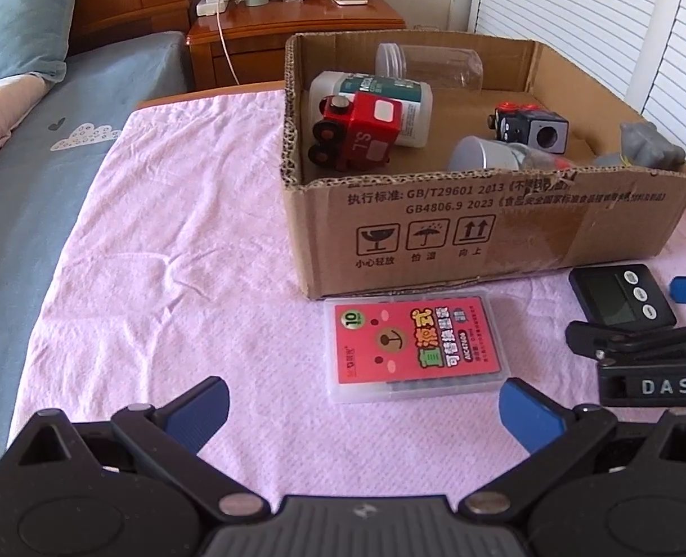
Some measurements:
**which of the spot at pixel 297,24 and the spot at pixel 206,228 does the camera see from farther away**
the spot at pixel 297,24

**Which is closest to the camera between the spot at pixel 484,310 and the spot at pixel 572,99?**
the spot at pixel 484,310

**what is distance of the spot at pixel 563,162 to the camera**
around 20.4 centimeters

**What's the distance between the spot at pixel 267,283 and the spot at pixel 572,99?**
around 30.9 centimeters

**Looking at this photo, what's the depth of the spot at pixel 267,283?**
around 23.5 centimeters

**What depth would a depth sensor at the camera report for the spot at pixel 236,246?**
around 25.1 centimeters

